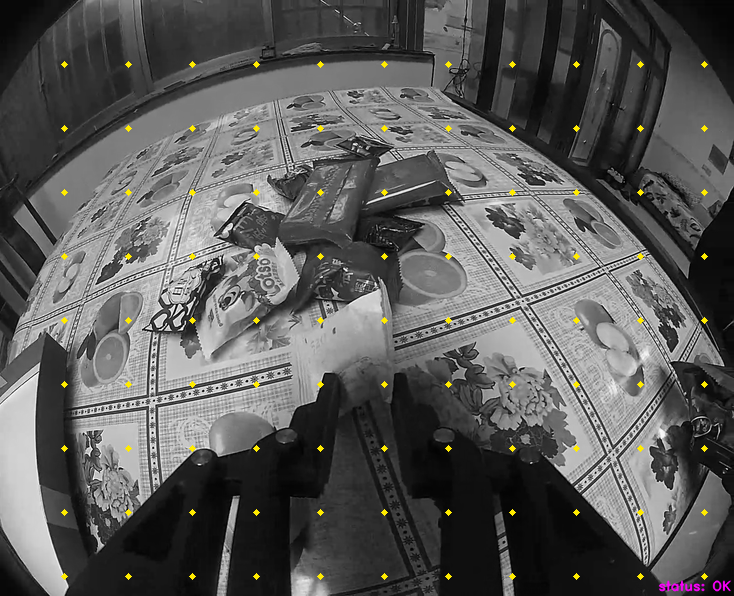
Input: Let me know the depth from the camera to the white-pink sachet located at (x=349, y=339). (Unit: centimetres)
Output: About 11.8 centimetres.
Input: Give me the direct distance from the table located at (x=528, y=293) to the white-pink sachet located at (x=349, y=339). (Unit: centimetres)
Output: About 13.8 centimetres.
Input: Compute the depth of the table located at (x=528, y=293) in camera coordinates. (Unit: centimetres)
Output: About 17.6 centimetres.
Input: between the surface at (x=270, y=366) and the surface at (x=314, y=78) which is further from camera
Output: The surface at (x=314, y=78).
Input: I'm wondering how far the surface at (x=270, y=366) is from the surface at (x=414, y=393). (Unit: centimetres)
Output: About 7.8 centimetres.
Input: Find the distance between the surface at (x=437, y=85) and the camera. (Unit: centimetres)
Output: About 111.0 centimetres.
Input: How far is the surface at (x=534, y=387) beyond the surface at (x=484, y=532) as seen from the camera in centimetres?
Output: About 9.3 centimetres.
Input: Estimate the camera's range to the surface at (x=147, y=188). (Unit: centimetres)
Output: About 29.8 centimetres.
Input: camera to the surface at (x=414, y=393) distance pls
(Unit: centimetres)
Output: About 13.7 centimetres.
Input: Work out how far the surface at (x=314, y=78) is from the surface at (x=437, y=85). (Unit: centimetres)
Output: About 65.0 centimetres.
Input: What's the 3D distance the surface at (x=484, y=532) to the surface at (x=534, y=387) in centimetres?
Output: About 11.7 centimetres.
